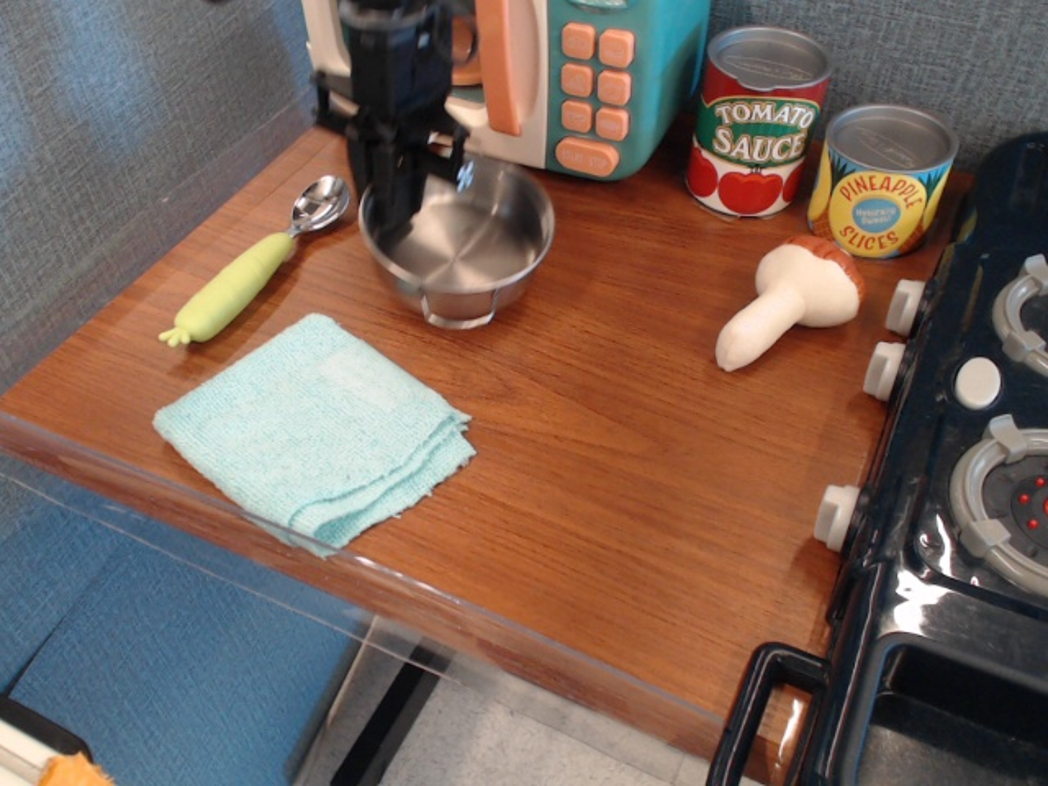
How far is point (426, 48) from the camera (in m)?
0.480
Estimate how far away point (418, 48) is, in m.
0.475
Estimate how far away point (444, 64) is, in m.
0.495
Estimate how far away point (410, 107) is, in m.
0.488
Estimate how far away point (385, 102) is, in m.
0.479
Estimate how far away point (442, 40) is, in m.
0.487
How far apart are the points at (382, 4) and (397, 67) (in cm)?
2.9
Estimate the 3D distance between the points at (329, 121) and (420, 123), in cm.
7.0
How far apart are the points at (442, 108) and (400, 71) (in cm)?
2.9
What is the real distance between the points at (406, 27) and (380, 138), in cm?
6.5
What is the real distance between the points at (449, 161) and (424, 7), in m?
0.073
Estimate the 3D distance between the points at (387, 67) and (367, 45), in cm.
1.4
